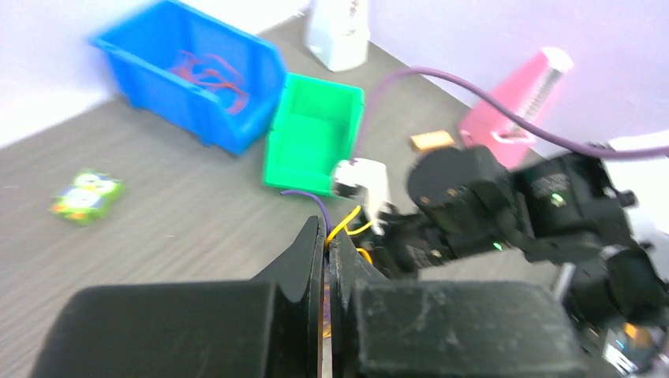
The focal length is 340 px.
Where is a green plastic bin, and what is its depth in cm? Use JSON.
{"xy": [312, 135], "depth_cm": 57.7}
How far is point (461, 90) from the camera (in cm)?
70.0
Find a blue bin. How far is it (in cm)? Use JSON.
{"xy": [170, 29], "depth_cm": 54.1}
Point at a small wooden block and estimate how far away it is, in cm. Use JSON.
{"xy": [438, 138], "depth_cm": 61.5}
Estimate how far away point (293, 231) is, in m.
0.477
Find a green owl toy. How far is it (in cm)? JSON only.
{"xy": [84, 200], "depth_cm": 42.6}
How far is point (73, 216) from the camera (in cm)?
41.4
